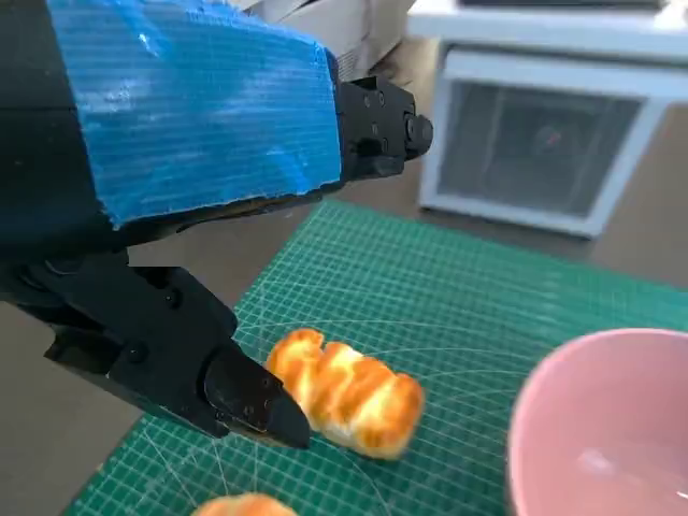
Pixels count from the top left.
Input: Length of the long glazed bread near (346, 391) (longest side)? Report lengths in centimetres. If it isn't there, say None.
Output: 11.0 cm
